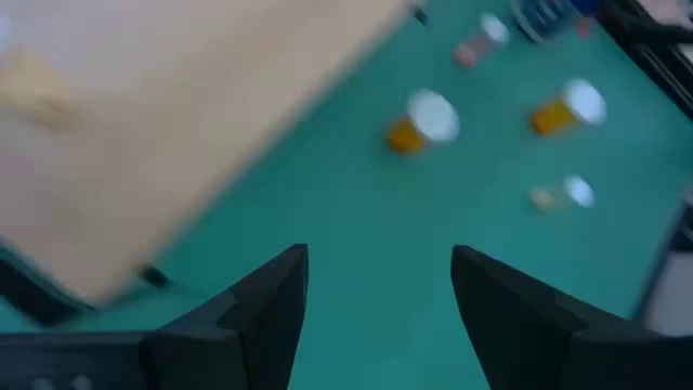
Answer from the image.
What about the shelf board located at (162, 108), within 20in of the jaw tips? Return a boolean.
true

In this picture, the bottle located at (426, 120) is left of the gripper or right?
right

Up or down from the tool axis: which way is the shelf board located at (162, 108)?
up

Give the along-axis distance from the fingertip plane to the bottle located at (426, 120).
about 0.226m

